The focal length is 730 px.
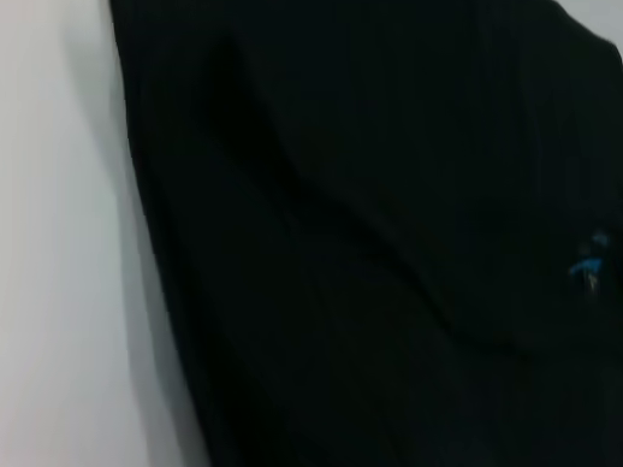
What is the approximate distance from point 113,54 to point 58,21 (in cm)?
1.9

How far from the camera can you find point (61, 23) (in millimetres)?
230

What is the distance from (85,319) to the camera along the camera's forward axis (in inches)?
7.39

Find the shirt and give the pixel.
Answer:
(397, 246)

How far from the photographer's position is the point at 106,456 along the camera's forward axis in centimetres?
17.5

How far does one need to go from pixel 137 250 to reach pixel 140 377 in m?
0.038

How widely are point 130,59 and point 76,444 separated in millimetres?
128

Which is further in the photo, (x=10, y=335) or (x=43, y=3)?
(x=43, y=3)

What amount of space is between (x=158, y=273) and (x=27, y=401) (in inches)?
2.16

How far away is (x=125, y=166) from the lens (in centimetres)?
22.1

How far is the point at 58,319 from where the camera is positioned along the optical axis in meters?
0.183

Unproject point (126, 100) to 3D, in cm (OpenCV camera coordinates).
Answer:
(-5.9, -4.2, 23.3)

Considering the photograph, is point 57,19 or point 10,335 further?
point 57,19

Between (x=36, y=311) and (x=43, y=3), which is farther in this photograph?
(x=43, y=3)

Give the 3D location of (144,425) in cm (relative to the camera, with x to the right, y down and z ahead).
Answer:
(-4.2, 4.9, 18.6)

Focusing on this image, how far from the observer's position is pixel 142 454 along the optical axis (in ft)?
0.596

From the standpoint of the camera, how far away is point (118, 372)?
0.615 ft

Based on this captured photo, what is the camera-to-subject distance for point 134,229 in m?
0.212
